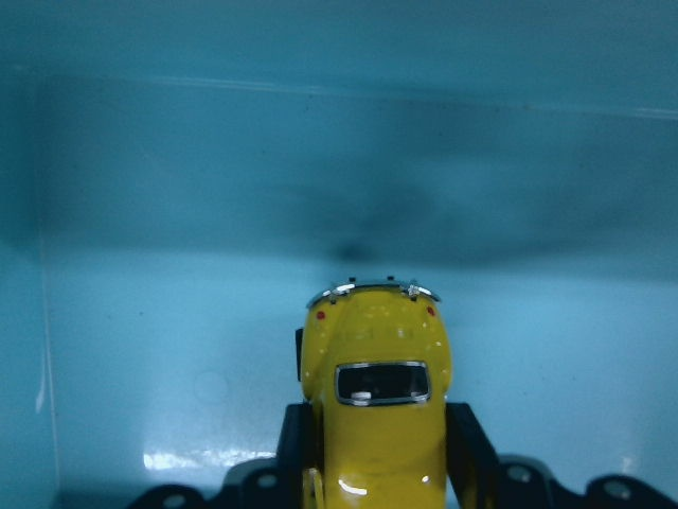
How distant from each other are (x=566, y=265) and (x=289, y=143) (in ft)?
0.359

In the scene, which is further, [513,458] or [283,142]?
[283,142]

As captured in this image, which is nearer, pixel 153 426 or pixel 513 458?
pixel 513 458

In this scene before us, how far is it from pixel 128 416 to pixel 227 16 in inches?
6.00

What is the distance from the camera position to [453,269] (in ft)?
0.595

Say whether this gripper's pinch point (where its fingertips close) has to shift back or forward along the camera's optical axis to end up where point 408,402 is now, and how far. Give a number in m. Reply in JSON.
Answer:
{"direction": "back", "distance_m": 0.029}

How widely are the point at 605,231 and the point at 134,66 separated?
6.91 inches

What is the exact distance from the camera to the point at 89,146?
0.173 m

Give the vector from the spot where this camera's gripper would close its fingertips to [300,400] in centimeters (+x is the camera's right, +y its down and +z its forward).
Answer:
(-2.8, -0.1, 3.1)

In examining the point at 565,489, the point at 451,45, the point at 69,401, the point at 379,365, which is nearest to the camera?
the point at 565,489

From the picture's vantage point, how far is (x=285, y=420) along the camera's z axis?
0.446 ft

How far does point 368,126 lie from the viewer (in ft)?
0.560

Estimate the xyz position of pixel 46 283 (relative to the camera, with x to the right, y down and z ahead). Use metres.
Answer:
(-0.110, 0.011, 0.183)

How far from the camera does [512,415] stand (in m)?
0.193

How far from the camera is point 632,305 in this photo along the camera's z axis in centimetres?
18.4

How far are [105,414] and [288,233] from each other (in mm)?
103

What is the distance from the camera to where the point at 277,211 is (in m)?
0.177

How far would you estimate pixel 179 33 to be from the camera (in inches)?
6.34

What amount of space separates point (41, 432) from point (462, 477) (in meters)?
0.161

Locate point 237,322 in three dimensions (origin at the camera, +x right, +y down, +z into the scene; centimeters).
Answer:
(-3.9, 2.6, 18.6)

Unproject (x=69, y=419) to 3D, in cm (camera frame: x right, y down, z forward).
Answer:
(-10.8, 6.5, 19.5)

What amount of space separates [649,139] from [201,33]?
15.7 cm

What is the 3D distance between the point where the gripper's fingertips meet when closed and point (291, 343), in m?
0.048

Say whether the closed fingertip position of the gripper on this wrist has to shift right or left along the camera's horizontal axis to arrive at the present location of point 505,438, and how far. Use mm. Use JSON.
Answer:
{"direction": "right", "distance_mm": 53}

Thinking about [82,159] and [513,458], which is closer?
[513,458]

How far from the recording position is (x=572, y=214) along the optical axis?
0.579 feet

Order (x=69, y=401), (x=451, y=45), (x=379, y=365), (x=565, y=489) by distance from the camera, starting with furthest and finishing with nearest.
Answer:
(x=69, y=401), (x=451, y=45), (x=379, y=365), (x=565, y=489)
